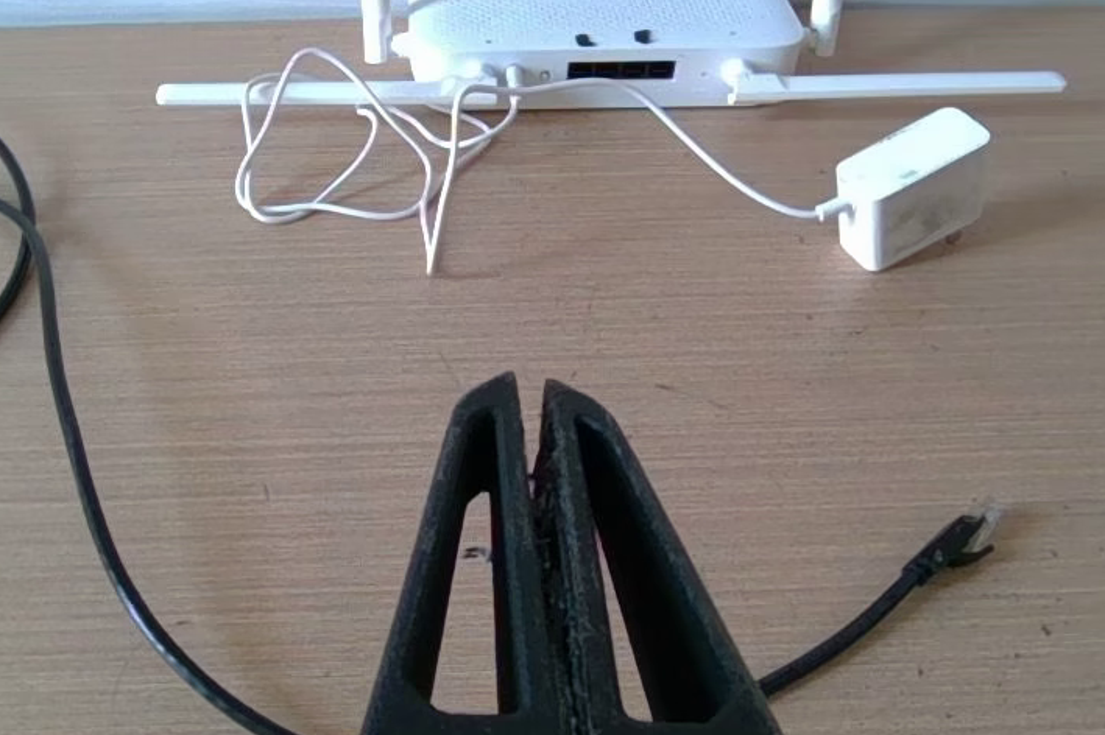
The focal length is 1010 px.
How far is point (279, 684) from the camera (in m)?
0.309
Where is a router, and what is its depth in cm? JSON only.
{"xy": [602, 13], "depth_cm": 50.9}
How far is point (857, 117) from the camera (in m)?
0.502
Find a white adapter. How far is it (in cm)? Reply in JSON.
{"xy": [914, 186], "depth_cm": 41.0}
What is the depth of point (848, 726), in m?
0.298
